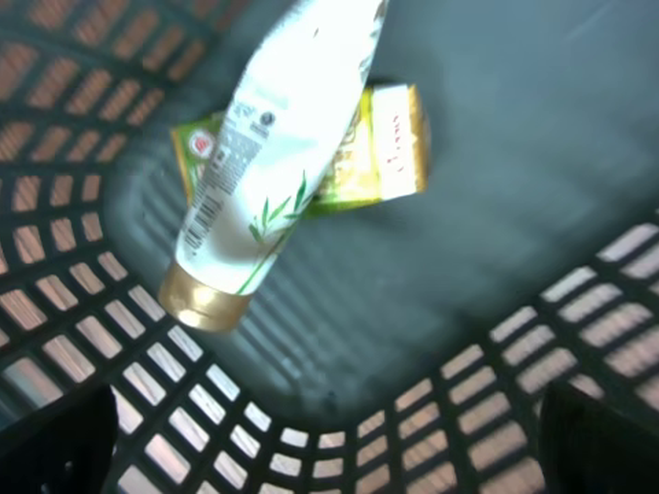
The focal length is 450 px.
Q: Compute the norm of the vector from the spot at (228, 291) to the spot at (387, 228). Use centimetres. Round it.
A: 11 centimetres
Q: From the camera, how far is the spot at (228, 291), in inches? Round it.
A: 9 inches
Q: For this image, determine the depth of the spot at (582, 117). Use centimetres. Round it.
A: 25 centimetres
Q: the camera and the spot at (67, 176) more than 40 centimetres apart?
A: No
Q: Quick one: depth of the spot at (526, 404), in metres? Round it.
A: 0.09 metres
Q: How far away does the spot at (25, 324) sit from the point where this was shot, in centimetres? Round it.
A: 22 centimetres
